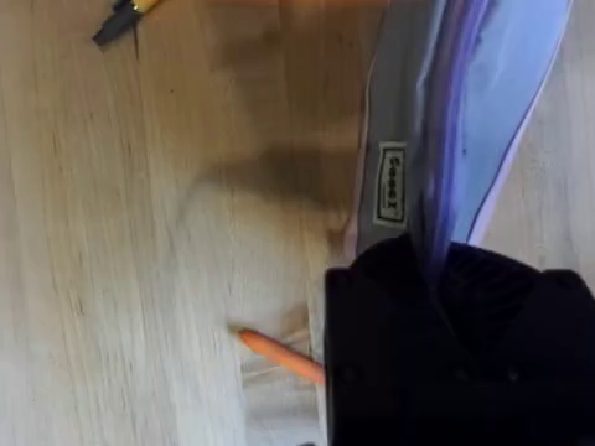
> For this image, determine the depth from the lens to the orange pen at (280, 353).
Approximately 27.5 centimeters
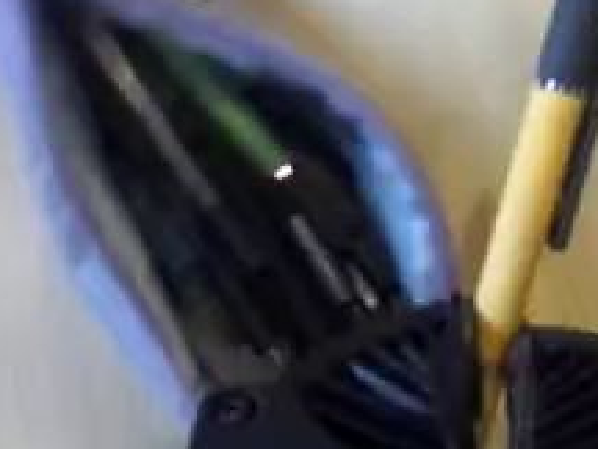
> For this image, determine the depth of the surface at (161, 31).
Approximately 33.6 centimeters
